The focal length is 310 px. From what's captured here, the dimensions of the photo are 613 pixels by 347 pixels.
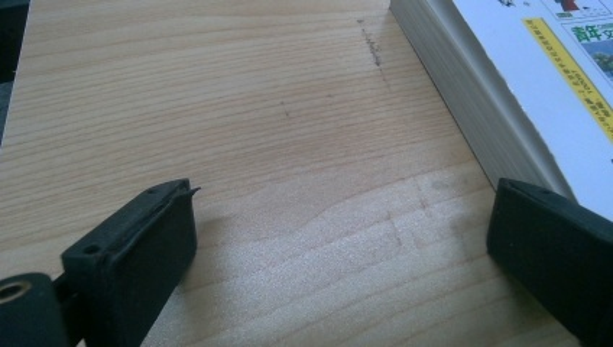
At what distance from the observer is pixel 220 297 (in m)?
0.092

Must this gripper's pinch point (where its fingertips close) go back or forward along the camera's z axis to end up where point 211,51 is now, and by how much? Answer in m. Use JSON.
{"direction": "forward", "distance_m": 0.023}

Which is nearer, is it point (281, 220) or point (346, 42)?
point (281, 220)

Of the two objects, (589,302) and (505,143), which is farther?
(505,143)

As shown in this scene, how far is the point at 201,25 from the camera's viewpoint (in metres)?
0.144

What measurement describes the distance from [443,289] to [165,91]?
12.4 cm

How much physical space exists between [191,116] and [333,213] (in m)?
0.067

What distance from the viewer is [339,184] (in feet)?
0.354

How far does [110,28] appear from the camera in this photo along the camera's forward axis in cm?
14.5

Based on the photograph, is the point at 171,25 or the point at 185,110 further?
the point at 171,25

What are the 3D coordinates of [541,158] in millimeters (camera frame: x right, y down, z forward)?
(65, -4, 86)

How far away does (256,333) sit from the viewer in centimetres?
8.8

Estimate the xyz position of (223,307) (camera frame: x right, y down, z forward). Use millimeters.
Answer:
(-24, 39, 91)

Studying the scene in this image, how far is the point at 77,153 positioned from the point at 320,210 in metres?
0.092

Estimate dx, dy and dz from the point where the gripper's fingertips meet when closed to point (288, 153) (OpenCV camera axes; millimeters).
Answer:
(-16, -15, 0)

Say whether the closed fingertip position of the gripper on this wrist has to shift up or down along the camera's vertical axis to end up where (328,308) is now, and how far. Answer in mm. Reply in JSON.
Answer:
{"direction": "down", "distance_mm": 31}

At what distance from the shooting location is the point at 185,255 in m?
0.083

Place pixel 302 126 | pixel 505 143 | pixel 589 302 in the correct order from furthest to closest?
pixel 302 126, pixel 505 143, pixel 589 302

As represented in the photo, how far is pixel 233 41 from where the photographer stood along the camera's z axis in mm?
140

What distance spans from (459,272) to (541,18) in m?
0.095

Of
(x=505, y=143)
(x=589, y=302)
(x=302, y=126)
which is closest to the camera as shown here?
(x=589, y=302)

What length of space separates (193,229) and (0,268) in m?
0.065

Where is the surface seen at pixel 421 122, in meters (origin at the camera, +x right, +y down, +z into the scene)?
(0.043, -0.020, 0.119)

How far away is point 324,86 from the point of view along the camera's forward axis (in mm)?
127

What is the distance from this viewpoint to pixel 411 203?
10.4cm

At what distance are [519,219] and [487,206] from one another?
3.0 cm

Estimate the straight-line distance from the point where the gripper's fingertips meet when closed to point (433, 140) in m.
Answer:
0.042
